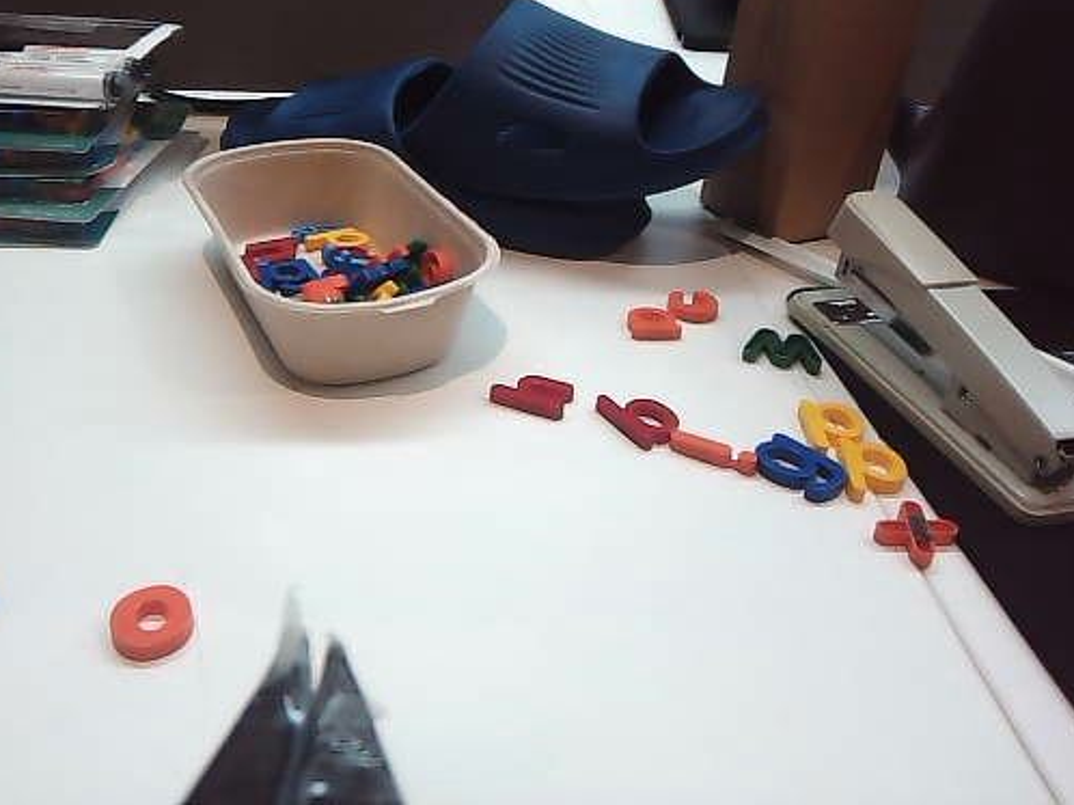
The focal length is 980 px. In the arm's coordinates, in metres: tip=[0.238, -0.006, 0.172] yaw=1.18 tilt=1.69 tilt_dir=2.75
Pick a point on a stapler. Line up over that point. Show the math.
Stapler: at (906, 318)
Where the gripper would land: below the image
Error right in the image ≈ 0.211 m
Error up in the image ≈ 0.298 m
Image right, in the arm's axes = (cos(yaw), sin(yaw)) = (cos(1.18), sin(1.18)) = (0.381, 0.925)
Image up, in the arm's axes = (-sin(yaw), cos(yaw)) = (-0.925, 0.381)
Move = error right * image right + error up * image up = 0.211 * (0.381, 0.925) + 0.298 * (-0.925, 0.381) = (-0.195, 0.309) m
Goal = tip + move = (0.238, -0.006) + (-0.195, 0.309) = (0.043, 0.303) m
Length of the move = sqrt((-0.195)^2 + 0.309^2) = 0.365 m
Lined up already (within 0.02 m)? 0.365 >= 0.02, so no
